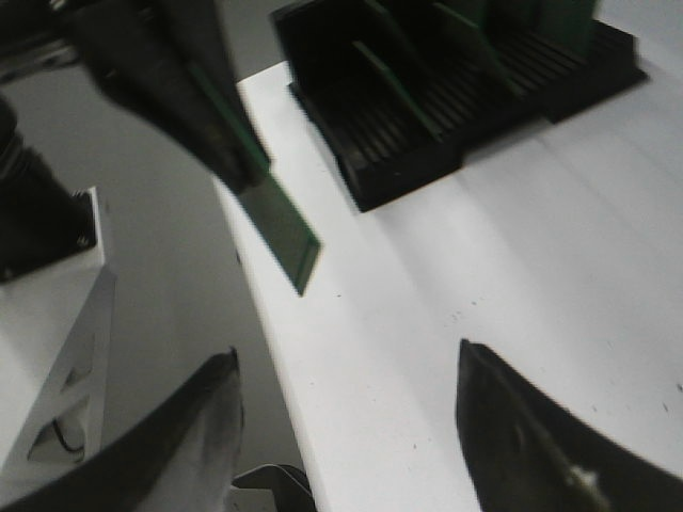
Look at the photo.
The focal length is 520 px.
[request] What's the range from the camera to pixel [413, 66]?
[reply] Close to 48.7 cm.
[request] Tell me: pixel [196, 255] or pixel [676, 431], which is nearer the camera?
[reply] Pixel [676, 431] is nearer the lens.
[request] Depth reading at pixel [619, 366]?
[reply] Close to 31.3 cm.
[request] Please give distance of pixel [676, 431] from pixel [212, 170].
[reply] They're about 27.8 cm apart.
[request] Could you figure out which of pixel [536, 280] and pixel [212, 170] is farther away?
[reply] pixel [536, 280]
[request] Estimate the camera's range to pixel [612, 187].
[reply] I'd say 39.2 cm.
